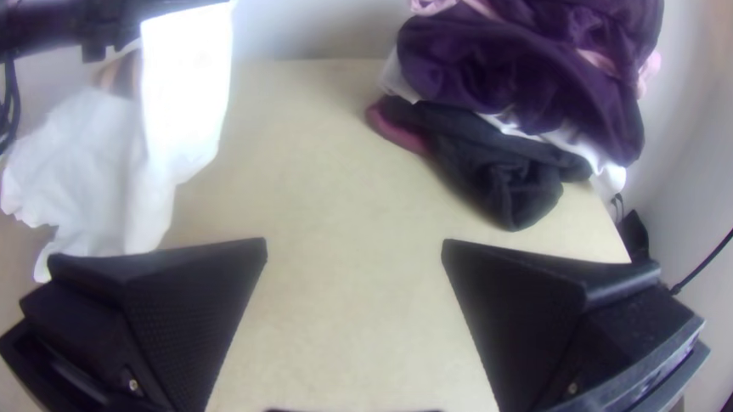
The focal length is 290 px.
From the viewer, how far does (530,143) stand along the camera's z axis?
0.244m

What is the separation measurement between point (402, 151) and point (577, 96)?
0.598ft

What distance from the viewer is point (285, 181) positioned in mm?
264

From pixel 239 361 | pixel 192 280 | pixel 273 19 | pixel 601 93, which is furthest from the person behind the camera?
pixel 273 19

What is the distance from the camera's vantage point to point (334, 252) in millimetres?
218

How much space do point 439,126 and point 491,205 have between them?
0.295 feet

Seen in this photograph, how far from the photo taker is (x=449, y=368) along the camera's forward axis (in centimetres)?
16.3

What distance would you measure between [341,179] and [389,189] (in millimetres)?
44

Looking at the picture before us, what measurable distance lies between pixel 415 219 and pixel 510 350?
0.176m

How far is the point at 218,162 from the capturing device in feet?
0.907

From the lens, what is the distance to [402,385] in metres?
0.157

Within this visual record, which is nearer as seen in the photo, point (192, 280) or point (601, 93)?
point (192, 280)

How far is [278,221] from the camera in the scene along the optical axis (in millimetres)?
234

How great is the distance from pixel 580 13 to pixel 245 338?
1.173ft

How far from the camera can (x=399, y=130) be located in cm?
29.8

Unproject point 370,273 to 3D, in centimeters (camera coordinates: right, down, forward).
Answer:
(0.3, 4.9, 20.9)

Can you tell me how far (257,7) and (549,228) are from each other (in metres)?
0.618

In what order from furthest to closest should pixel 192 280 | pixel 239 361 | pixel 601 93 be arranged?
pixel 601 93, pixel 239 361, pixel 192 280

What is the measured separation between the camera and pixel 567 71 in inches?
6.63

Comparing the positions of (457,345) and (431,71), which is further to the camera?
(431,71)

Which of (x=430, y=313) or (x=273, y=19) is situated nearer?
(x=430, y=313)

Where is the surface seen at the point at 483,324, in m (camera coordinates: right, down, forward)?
(0.036, 0.038, 0.081)

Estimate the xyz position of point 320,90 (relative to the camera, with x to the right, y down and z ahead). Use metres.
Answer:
(-0.063, -0.158, 0.376)
